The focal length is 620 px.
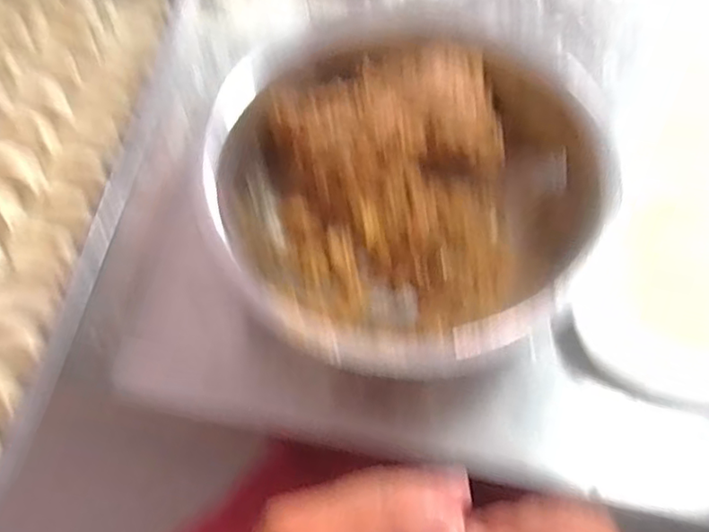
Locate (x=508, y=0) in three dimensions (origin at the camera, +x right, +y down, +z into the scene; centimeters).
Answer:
(15.3, -26.3, 61.0)

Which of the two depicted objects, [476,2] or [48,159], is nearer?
[48,159]

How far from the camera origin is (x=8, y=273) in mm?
449

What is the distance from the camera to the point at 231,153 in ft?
1.48

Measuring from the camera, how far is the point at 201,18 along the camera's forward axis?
1.868 feet

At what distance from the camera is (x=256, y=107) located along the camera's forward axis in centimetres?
46.0

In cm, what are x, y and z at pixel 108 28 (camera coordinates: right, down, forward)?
(-22.3, -21.6, 55.8)

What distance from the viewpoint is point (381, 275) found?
18.15 inches

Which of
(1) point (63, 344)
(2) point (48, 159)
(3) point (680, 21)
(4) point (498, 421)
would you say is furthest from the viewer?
(3) point (680, 21)

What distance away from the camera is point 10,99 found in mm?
528

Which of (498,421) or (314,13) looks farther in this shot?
(314,13)

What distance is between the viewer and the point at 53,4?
0.56 m

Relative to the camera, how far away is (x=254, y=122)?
46.4 centimetres

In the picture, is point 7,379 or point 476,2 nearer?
point 7,379

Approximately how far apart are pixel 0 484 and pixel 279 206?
0.26 metres

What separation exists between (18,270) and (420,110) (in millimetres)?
312

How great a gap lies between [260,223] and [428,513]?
0.25 metres

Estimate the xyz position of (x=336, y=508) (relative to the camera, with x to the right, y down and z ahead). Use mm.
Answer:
(-8, 106, 271)

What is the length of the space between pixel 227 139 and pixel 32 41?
25.0 cm

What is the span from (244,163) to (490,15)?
308mm

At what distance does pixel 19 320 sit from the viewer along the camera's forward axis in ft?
1.43

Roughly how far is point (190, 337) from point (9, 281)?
0.446 ft

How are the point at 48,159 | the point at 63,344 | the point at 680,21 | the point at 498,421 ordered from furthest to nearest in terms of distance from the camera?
the point at 680,21, the point at 48,159, the point at 498,421, the point at 63,344
